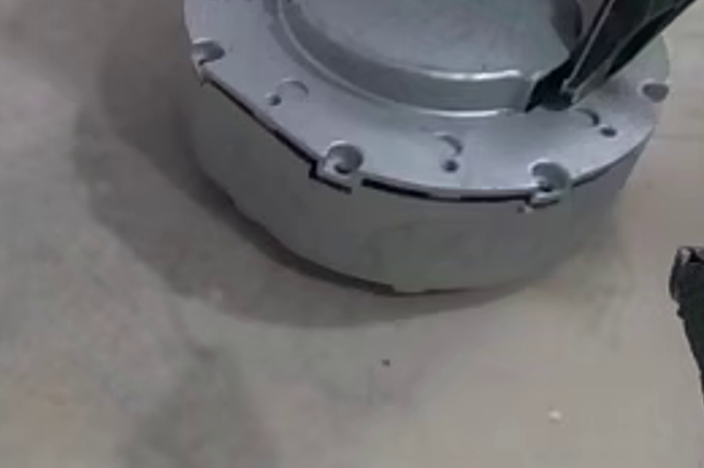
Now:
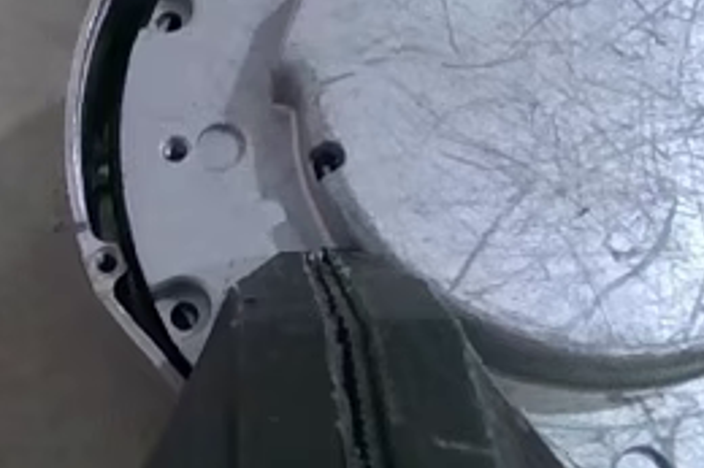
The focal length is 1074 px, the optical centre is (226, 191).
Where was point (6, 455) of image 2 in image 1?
[129, 201]
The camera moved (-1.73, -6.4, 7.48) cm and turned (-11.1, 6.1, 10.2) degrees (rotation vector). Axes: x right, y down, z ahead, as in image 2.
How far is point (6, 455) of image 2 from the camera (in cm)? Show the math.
Same point in image 1: (129, 201)
Lens distortion: small
Without the rotation = (129, 201) rotated by (11.1, -6.1, -10.2) degrees = (-6, 18)
Disparity in y = 18 - 455 = -437 px
Pixels from centre = 18 - 191 = -173 px
Depth = (focal length * move down - pixels from centre * move ahead) / disparity = (1074 * (-6.4) - (-173) * 7.48) / (-437) = (-6873.6 - (-1294.04)) / (-437) = -5579.56 / (-437) = 12.8 cm
